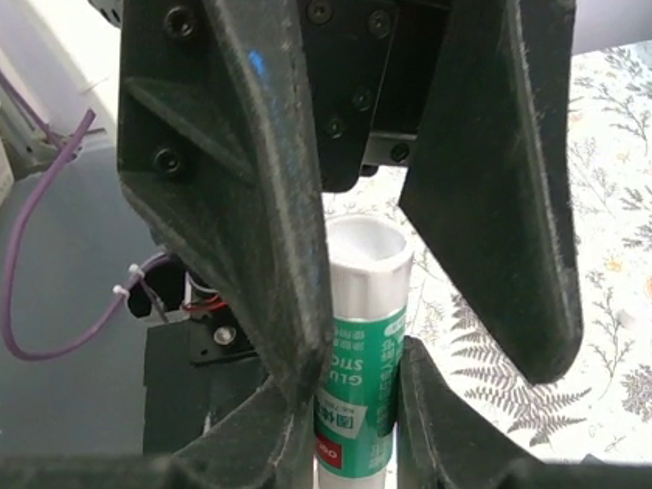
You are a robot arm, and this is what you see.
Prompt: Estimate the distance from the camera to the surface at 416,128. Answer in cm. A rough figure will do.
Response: 16 centimeters or so.

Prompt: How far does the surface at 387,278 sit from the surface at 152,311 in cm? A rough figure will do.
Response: My estimate is 53 centimeters.

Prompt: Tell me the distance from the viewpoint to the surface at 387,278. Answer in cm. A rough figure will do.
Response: The surface at 387,278 sits about 11 centimeters away.

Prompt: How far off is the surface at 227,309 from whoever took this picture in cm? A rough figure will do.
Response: The depth is 58 centimeters.

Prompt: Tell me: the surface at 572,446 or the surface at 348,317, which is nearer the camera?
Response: The surface at 348,317 sits closer.

